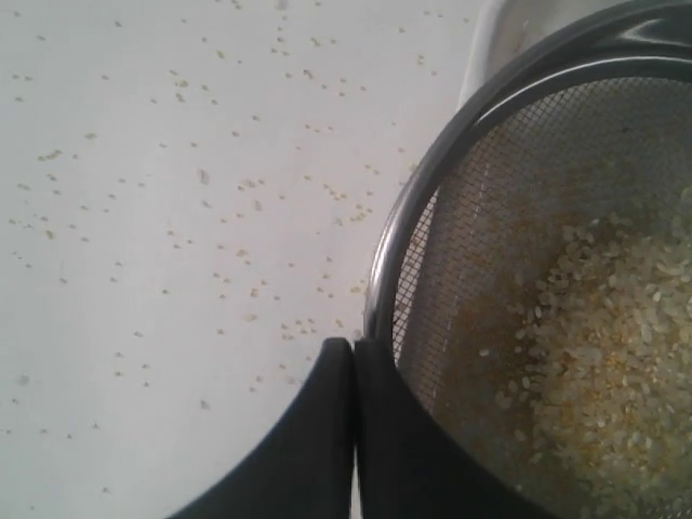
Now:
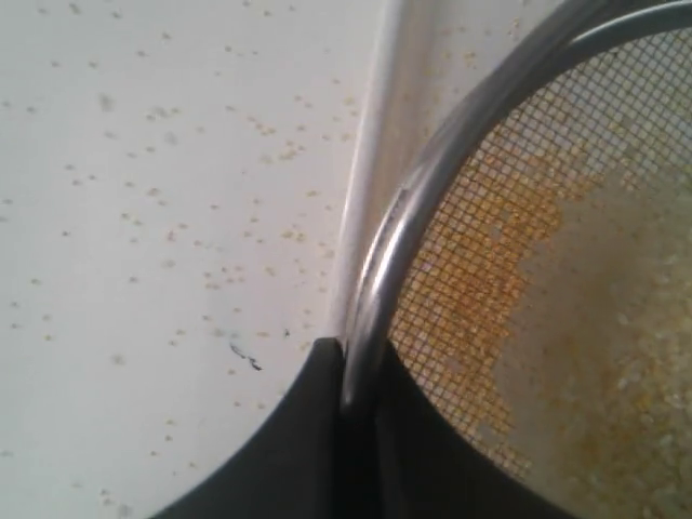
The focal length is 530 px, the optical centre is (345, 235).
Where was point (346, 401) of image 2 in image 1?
on the gripper
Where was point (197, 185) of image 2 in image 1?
[276, 245]
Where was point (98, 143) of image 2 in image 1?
[193, 209]
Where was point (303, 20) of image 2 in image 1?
[372, 96]
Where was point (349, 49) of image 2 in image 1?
[414, 121]
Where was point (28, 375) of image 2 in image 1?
[128, 413]
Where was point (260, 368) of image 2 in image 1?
hidden
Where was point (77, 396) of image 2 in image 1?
[168, 433]
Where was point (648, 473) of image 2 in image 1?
out of view
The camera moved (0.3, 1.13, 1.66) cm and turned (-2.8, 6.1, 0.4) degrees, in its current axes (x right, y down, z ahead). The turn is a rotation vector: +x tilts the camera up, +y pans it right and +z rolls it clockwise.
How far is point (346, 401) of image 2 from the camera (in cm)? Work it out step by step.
In image 1: it moves with the camera, so can't triangulate
Estimated depth ≈ 9.7 cm
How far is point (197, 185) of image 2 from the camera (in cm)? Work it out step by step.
In image 1: (276, 245)
Lens distortion: small
Without the rotation = (276, 245) rotated by (2.8, -6.1, -0.4) degrees = (218, 220)
Shift in y = 220 - 185 = 35 px
Pixels from centre = 220 - 235 = -15 px
Depth = (focal length · move down - pixels from centre · move ahead) / shift = (530 · 1.13 - (-15) · 1.66) / 35 = (598.9 - (-24.9)) / 35 = 623.8 / 35 = 17.8 cm
